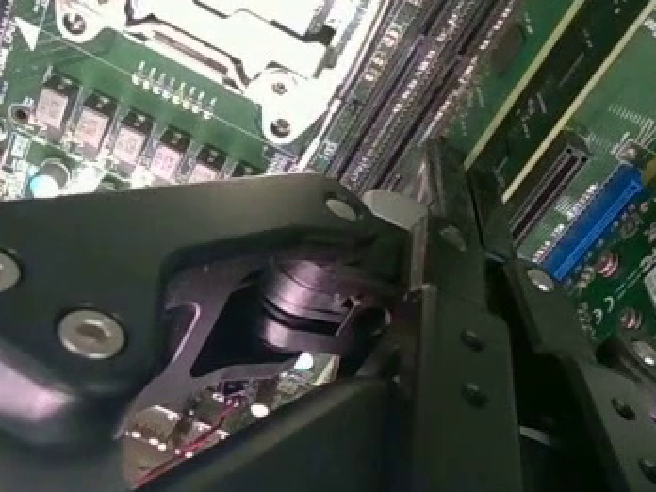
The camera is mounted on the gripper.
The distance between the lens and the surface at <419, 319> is 98 millimetres.
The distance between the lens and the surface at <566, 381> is 99 millimetres.
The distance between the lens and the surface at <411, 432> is 78 millimetres.
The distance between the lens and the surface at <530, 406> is 104 millimetres.
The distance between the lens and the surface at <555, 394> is 101 millimetres.
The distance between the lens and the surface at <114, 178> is 212 millimetres.
